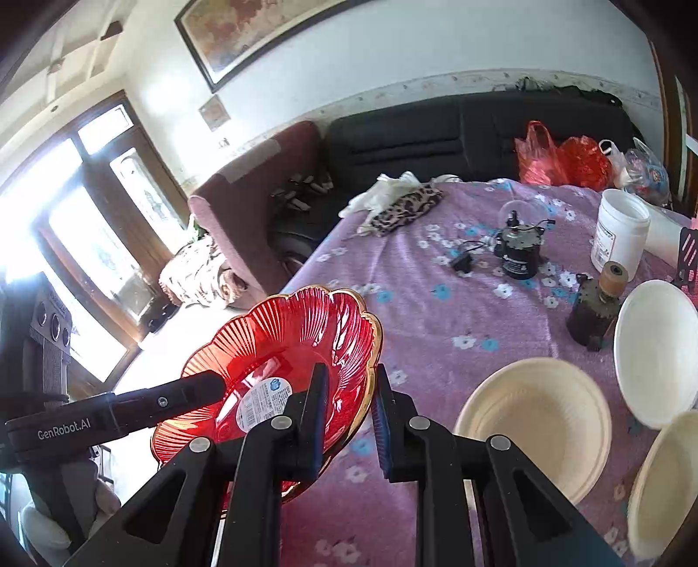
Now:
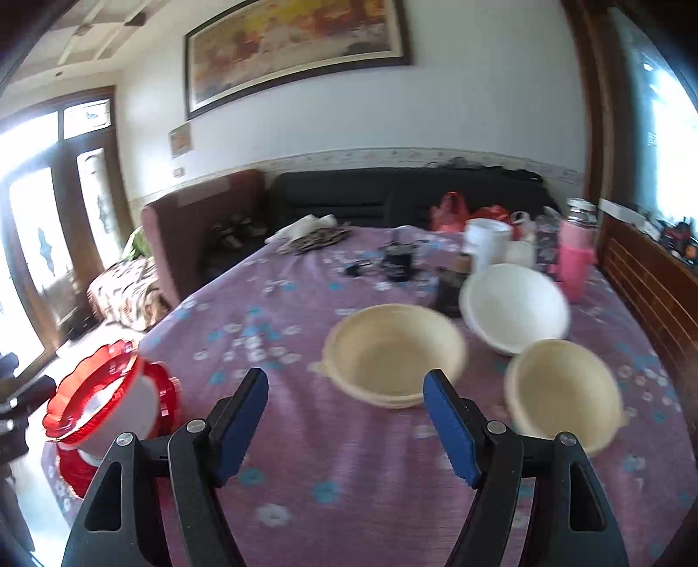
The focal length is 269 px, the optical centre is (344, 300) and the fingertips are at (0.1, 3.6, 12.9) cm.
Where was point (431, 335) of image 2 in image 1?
[576, 404]
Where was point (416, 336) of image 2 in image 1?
[559, 401]
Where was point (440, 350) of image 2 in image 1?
[585, 428]
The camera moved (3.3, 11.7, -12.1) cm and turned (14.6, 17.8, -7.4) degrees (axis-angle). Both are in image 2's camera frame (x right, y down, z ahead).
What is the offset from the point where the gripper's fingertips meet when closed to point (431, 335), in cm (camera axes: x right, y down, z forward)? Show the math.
Match in image 1: (576, 404)
Lens distortion: too large to triangulate
Depth ≈ 30.6 cm
Right of the camera ≈ 10.4 cm
Down from the camera ≈ 4.2 cm
Offset = (right, down, depth) − fingertips = (10.4, 4.2, 30.6) − (0.1, 3.6, 12.9) = (10.3, 0.6, 17.7) cm
Would the fingertips close on that exact spot? no
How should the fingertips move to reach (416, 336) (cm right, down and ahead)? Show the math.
Match in image 1: (559, 401)
Lens distortion: too large to triangulate
Depth ≈ 32.0 cm
Right of the camera ≈ 8.8 cm
Down from the camera ≈ 4.4 cm
Offset = (right, down, depth) − fingertips = (8.8, 4.4, 32.0) − (0.1, 3.6, 12.9) = (8.7, 0.8, 19.1) cm
Would the fingertips close on that exact spot? no
